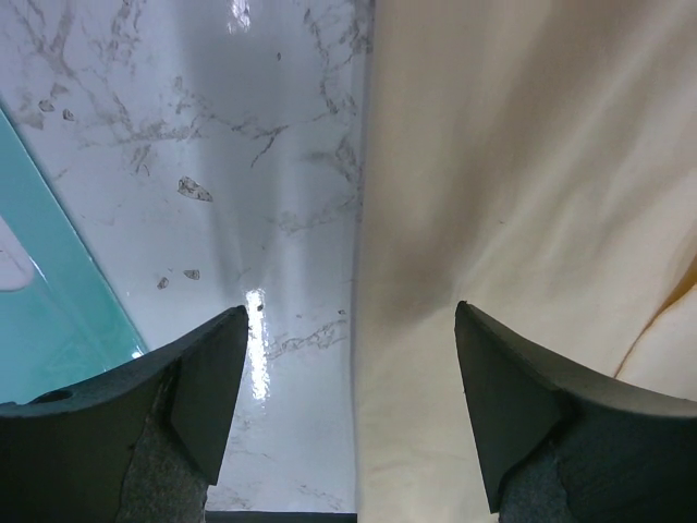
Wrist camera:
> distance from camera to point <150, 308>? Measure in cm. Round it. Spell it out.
Sixteen centimetres.
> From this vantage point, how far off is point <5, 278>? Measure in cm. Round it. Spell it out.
Fifteen centimetres.
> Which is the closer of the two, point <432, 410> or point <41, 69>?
Point <41, 69>.
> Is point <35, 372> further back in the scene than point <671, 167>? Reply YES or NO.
YES.
